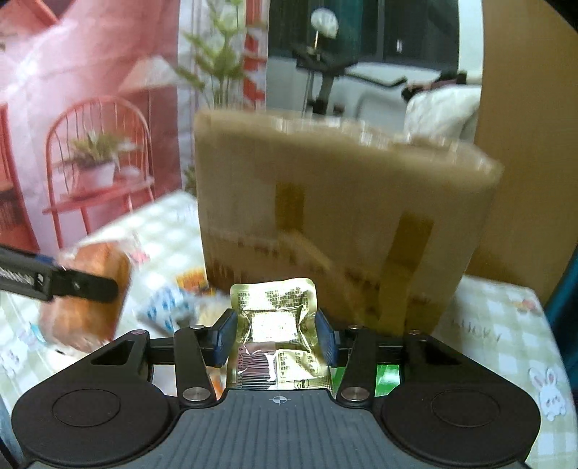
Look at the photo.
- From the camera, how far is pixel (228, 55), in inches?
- Estimated at 34.3 inches.
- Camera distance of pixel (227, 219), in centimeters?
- Roughly 29.5 centimeters.
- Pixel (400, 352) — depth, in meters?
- I'd estimate 0.082 meters.
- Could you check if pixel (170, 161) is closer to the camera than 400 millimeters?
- No
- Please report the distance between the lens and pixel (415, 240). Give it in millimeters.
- The depth is 206 millimeters.
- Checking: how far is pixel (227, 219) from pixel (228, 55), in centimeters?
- I get 96.3 centimeters.
